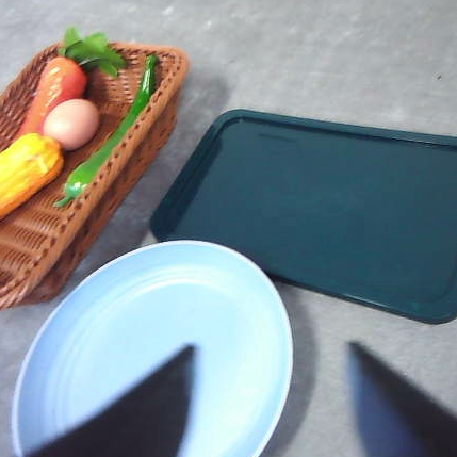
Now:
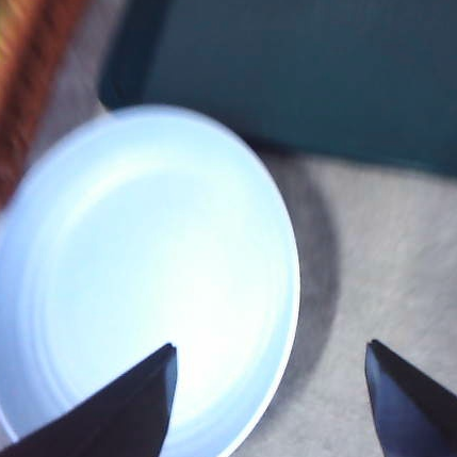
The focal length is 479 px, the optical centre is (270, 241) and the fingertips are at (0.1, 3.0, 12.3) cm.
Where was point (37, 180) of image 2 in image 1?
[95, 280]
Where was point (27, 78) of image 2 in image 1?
[102, 209]
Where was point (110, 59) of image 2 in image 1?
[165, 205]
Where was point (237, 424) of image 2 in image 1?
out of view
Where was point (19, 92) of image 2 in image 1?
[95, 218]
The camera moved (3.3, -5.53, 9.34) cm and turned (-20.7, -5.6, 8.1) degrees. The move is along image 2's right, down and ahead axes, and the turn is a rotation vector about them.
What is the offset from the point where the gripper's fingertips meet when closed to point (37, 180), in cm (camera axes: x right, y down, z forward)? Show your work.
Same point in image 1: (95, 280)
Lens distortion: small
Corrected for the turn = (95, 280) rotated by (20.7, 5.6, -8.1) degrees = (137, 127)
Shift in x = 137 − 37 = 100 px
Pixels from centre = 137 − 270 = -133 px
Depth = (focal length × move right − pixels from centre × move ahead) / shift = (479 × 3.3 − (-133) × 9.34) / 100 = (1580.7 − (-1242.22)) / 100 = 2822.92 / 100 = 28.2 cm
Right of the camera = (x − centre x) × depth / focal length = (37 − 270) × 28.2 / 479 = -13.7 cm
Down from the camera = (y − centre y) × depth / focal length = (180 − 241) × 28.2 / 479 = -3.6 cm
From the fingertips = (right, down, depth) − fingertips = (-13.7, -3.6, 28.2) − (0.1, 3.0, 12.3) = (-13.8, -6.6, 15.9) cm
Would the fingertips close on that exact spot? no
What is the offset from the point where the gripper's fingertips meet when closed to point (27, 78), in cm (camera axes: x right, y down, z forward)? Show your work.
Same point in image 1: (102, 209)
Lens distortion: small
Corrected for the turn = (102, 209) rotated by (20.7, 5.6, -8.1) degrees = (126, 50)
Shift in x = 126 − 27 = 99 px
Pixels from centre = 126 − 270 = -144 px
Depth = (focal length × move right − pixels from centre × move ahead) / shift = (479 × 3.3 − (-144) × 9.34) / 99 = (1580.7 − (-1344.96)) / 99 = 2925.66 / 99 = 29.6 cm
Right of the camera = (x − centre x) × depth / focal length = (27 − 270) × 29.6 / 479 = -15.0 cm
Down from the camera = (y − centre y) × depth / focal length = (78 − 241) × 29.6 / 479 = -10.1 cm
From the fingertips = (right, down, depth) − fingertips = (-15.0, -10.1, 29.6) − (0.1, 3.0, 12.3) = (-15.1, -13.1, 17.3) cm
Would the fingertips close on that exact spot? no
